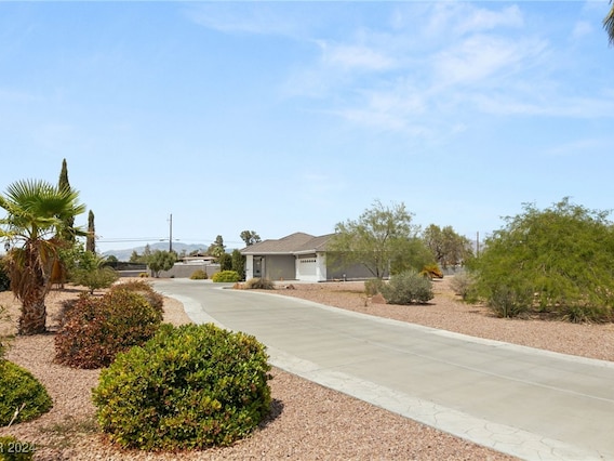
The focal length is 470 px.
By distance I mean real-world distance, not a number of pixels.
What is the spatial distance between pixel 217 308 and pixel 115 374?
1226 centimetres

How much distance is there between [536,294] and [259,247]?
33.2m

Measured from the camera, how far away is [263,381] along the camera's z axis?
529 cm

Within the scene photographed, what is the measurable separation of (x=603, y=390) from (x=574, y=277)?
28.4ft

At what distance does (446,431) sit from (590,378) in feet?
13.1

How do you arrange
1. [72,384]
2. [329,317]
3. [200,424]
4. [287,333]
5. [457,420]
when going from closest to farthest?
[200,424], [457,420], [72,384], [287,333], [329,317]

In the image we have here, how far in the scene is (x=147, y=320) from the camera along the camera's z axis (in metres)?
8.80

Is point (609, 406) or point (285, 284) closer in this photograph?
point (609, 406)

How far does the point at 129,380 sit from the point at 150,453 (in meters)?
0.73

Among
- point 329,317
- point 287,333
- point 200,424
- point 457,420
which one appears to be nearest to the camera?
point 200,424

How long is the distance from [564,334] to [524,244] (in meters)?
4.55

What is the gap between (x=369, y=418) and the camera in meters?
5.48

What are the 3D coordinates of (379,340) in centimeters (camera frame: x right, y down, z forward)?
(174, 260, 1102)

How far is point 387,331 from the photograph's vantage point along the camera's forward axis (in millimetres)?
12323

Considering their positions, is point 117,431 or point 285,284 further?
point 285,284

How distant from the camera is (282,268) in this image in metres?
44.4

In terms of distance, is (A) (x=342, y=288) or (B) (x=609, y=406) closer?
(B) (x=609, y=406)

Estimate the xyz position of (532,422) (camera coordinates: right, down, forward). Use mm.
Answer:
(2658, 2262, 5425)

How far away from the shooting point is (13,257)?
1049 centimetres

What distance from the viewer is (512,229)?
16316mm

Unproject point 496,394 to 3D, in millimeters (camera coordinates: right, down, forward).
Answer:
(2713, 2341, 6592)

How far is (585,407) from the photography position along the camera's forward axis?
6.01 m

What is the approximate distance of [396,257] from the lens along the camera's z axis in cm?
2752
